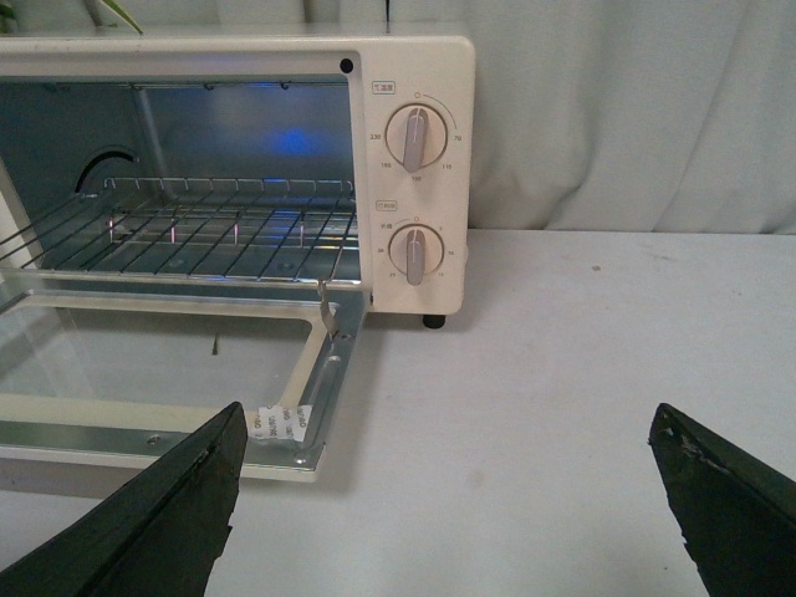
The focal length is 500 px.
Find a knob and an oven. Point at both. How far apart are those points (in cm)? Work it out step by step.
Knob: at (416, 136), depth ≈ 28.3 cm
Oven: at (219, 195), depth ≈ 52.3 cm
Offset in the image plane ≈ 20.0 cm
Depth offset = 52.3 - 28.3 = 24.0 cm
Straight-line distance = sqrt(offset in the image plane^2 + depth offset^2) = sqrt(20.0^2 + 24.0^2) = 31.2 cm
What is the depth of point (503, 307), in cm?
42.0
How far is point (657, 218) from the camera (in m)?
0.535
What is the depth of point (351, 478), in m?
0.271
